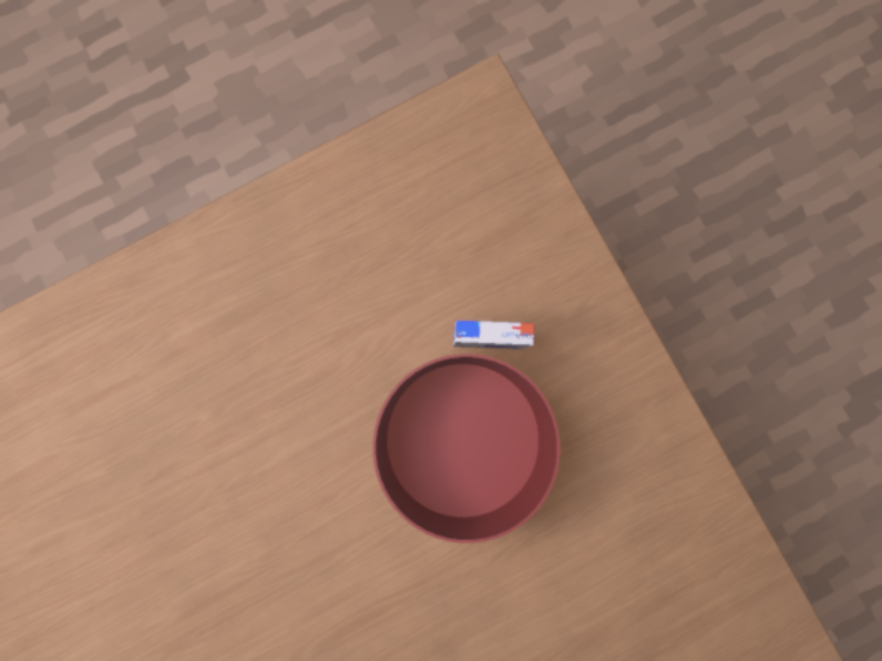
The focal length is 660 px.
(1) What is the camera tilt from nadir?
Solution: 5°.
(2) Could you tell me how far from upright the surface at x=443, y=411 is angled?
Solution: 90°.
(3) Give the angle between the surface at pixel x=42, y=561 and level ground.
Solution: 0°.
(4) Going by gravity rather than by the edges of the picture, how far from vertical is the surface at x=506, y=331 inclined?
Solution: 89°.
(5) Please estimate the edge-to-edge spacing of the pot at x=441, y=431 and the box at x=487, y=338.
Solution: 0.4 inches.
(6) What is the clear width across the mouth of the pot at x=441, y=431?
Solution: 7.3 inches.
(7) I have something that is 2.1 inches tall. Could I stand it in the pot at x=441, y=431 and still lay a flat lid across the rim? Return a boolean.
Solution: True
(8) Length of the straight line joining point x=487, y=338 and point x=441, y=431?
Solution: 6.0 inches.
